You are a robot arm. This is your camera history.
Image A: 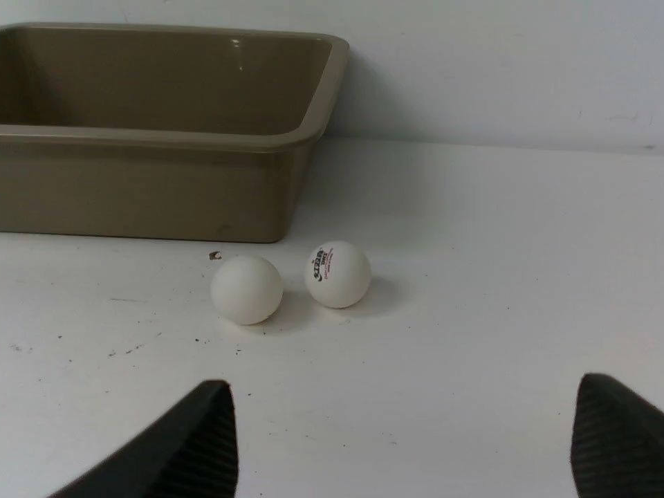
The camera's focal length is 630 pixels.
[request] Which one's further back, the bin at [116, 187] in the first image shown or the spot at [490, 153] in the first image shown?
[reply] The spot at [490, 153] in the first image shown, it's more distant.
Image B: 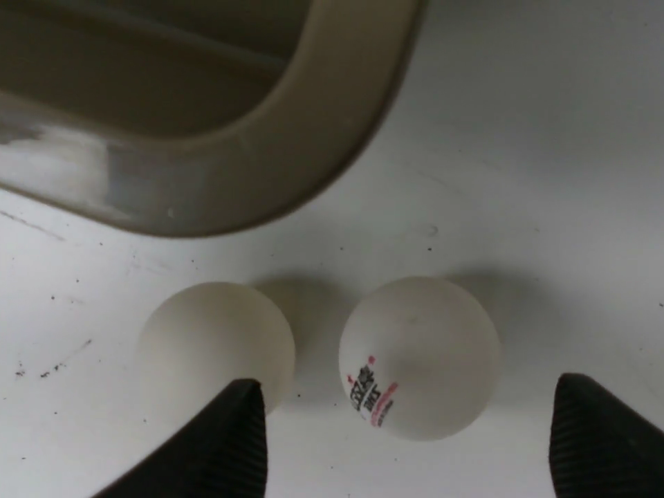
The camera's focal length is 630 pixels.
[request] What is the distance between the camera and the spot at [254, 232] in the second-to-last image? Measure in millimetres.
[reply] About 435 millimeters from the camera.
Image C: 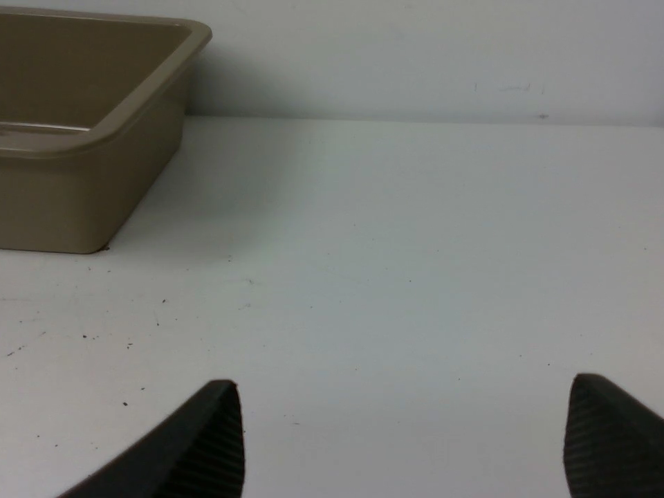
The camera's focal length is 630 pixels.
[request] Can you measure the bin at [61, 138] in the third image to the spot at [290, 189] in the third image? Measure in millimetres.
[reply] I get 179 millimeters.
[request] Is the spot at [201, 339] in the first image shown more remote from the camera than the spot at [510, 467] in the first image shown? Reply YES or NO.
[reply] YES.
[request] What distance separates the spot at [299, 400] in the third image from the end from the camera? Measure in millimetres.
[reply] Looks like 328 millimeters.
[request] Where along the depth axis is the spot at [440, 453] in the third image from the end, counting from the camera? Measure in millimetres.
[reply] 298 millimeters or so.
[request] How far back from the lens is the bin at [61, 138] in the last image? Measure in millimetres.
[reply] Looks like 341 millimeters.
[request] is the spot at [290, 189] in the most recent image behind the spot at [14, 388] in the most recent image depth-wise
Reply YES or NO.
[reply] YES.
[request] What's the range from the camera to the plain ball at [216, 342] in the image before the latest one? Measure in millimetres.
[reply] I'd say 153 millimeters.
